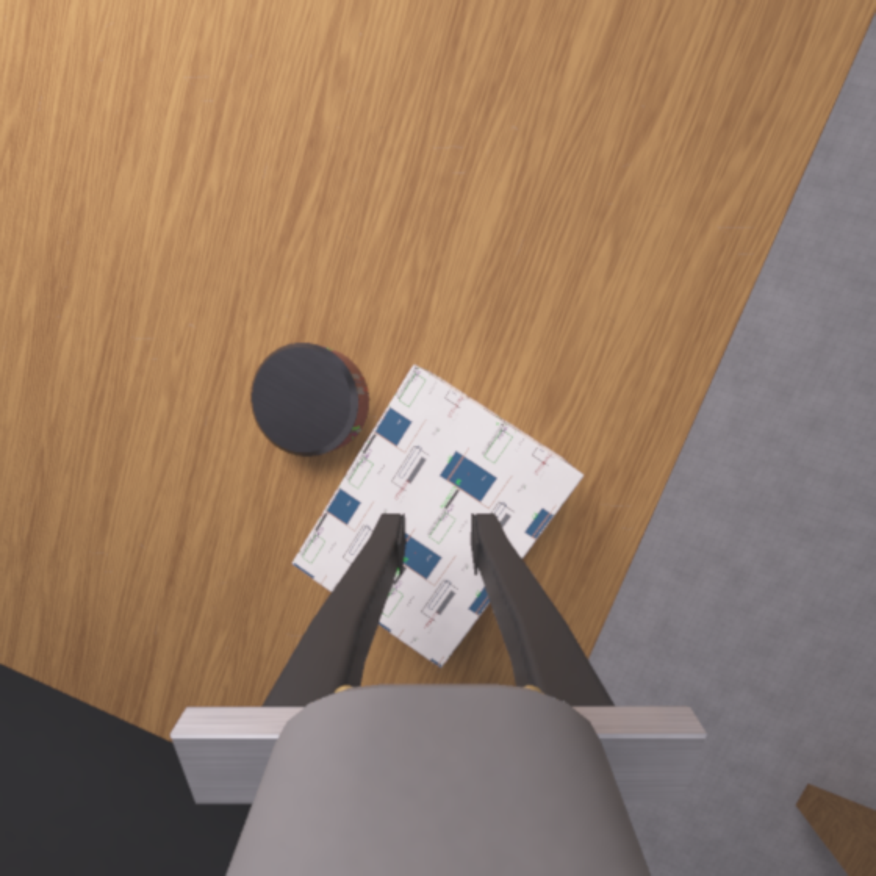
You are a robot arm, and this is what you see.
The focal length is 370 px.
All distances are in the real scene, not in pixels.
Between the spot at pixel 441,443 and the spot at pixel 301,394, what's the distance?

5 in

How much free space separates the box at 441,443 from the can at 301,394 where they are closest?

1 in

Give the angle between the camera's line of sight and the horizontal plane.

80°

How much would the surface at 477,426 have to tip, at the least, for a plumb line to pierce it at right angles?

0°

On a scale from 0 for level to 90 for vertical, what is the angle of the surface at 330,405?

0°

